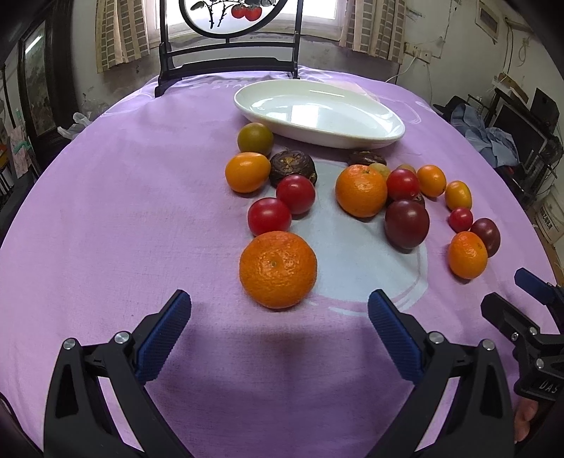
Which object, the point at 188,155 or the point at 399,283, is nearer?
the point at 399,283

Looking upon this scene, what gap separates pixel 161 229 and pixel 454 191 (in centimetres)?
29.7

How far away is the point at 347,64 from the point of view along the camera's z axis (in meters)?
0.868

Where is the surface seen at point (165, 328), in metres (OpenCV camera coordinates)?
(-0.050, 0.042, 0.079)

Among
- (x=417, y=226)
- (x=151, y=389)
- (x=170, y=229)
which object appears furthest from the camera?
(x=170, y=229)

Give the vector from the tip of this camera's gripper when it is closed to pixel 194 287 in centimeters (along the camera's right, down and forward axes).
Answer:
(-5.5, 0.1, 0.1)

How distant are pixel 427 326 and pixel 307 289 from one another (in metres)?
0.097

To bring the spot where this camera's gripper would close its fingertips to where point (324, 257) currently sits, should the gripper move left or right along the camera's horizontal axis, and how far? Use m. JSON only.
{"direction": "right", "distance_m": 0.033}

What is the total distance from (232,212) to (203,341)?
0.102m

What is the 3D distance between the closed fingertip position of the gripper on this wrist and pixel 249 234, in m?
0.049

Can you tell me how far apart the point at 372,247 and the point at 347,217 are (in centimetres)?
3.4

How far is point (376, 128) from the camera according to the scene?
288mm

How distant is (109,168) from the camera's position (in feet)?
0.677

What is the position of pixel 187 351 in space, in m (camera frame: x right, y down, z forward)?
(-0.054, 0.070, 0.105)

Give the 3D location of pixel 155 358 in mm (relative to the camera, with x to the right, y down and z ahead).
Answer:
(-49, 50, 65)

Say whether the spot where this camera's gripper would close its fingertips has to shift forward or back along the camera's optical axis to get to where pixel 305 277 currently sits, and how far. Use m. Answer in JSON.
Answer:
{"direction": "back", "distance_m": 0.018}

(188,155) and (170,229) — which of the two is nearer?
(170,229)

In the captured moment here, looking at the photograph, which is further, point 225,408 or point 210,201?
point 210,201

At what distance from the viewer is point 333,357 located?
0.354 ft

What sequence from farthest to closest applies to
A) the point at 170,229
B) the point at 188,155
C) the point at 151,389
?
the point at 188,155, the point at 170,229, the point at 151,389

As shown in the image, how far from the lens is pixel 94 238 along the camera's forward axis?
14.6cm

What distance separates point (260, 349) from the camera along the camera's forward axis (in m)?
0.110

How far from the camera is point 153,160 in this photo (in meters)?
0.214

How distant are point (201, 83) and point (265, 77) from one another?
16.3 centimetres

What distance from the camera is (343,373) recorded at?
3.99 inches

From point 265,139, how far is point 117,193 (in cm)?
16.7

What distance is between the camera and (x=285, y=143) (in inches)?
9.46
